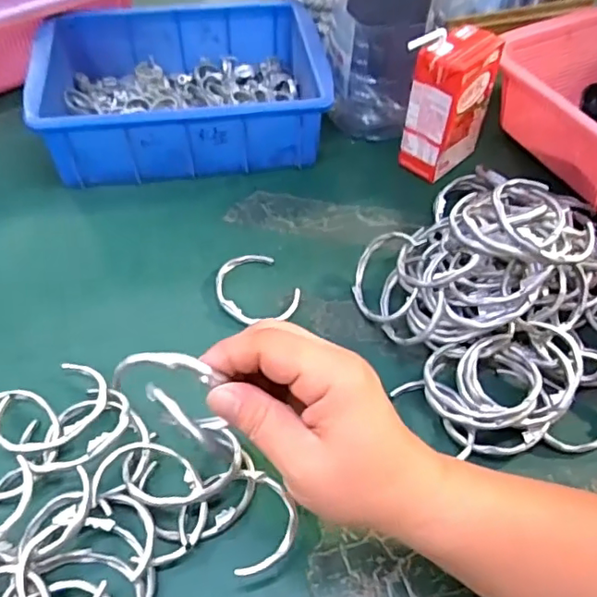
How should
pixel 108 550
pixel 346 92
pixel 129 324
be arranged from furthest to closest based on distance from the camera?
pixel 346 92, pixel 129 324, pixel 108 550

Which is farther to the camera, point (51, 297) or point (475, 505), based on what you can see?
point (51, 297)

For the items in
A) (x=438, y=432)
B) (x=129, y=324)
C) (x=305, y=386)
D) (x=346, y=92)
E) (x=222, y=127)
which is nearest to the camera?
(x=305, y=386)

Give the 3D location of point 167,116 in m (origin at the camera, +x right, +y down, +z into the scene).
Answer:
(-0.104, -0.144, 0.448)

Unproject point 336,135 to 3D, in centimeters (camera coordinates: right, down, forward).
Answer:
(3.7, -15.7, 54.1)

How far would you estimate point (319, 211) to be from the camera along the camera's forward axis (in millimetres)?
474

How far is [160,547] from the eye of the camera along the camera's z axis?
0.304m

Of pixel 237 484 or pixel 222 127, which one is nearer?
pixel 237 484

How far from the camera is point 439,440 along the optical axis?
34.8 centimetres

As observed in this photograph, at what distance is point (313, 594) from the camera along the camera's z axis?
29.8 centimetres

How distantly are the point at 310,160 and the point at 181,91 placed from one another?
0.153 metres

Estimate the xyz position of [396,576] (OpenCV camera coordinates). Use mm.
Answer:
(53, 149, 302)

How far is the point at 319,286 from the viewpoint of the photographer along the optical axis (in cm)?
42.3

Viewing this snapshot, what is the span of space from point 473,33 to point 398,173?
0.126 meters

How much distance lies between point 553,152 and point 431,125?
0.358 ft

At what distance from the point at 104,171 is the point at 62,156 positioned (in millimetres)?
34

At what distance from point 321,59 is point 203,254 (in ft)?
0.662

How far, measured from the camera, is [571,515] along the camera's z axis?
271 mm

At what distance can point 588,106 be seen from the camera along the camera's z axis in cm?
51.4

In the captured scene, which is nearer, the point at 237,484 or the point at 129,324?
the point at 237,484

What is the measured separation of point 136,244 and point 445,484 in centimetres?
29.8

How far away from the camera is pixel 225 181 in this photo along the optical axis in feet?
1.596

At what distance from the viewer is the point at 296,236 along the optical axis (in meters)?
0.454
